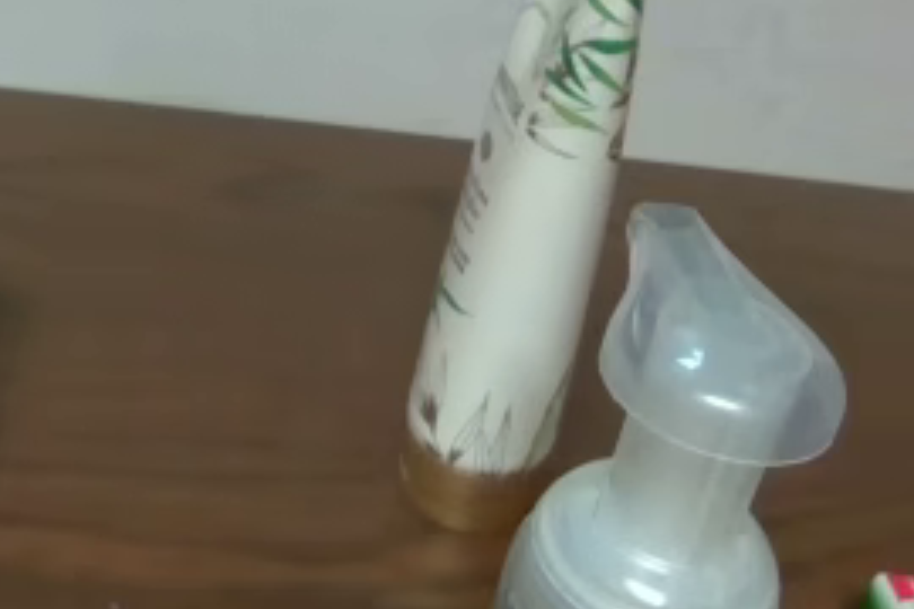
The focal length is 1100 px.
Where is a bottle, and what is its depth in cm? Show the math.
Location: (638, 580)
Endpoints: (521, 533), (776, 600)
Apparent size = sqrt((776 - 521)**2 + (600 - 533)**2) = 264 px
Physical size ~ 4.1 cm
Distance from the camera = focal length * physical size / apparent size = 1100 * 4.1 / 264 = 17.1 cm
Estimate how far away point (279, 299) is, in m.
0.458
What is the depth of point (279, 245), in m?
0.494
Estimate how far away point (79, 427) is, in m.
0.371
